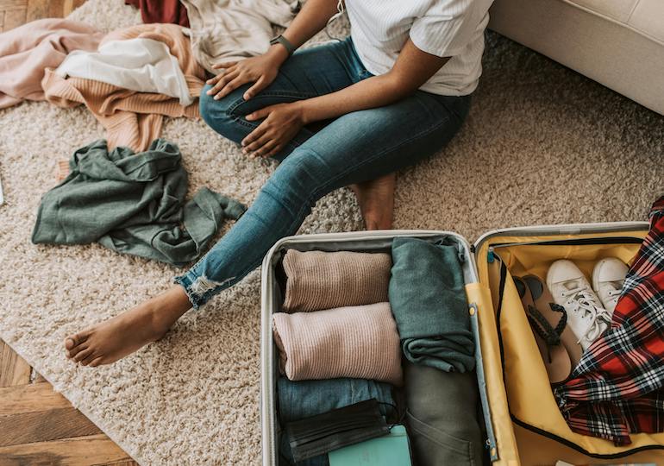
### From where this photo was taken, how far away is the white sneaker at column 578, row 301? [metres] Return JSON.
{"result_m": 1.8}

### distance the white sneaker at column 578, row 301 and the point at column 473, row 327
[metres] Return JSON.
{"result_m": 0.3}

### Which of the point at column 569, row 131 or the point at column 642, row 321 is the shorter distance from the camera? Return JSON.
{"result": "point at column 642, row 321"}

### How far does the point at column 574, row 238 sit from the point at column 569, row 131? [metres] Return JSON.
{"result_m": 0.4}

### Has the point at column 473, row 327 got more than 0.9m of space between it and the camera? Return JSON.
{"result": true}

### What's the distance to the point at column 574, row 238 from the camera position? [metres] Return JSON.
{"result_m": 1.8}

